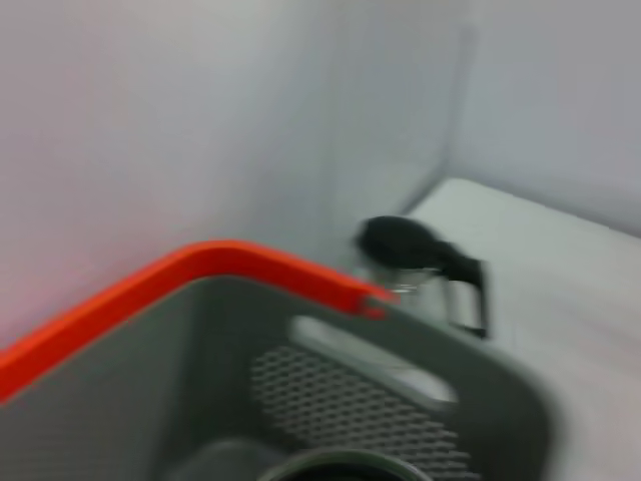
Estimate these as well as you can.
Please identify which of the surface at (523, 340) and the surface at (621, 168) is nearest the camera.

the surface at (523, 340)

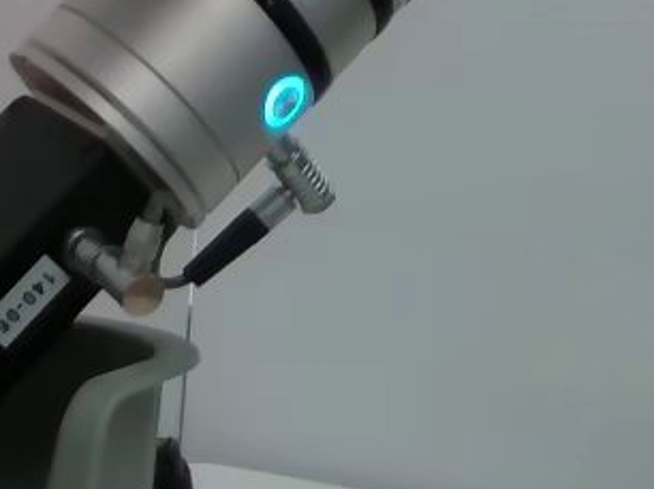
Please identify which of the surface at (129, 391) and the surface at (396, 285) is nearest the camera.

the surface at (129, 391)

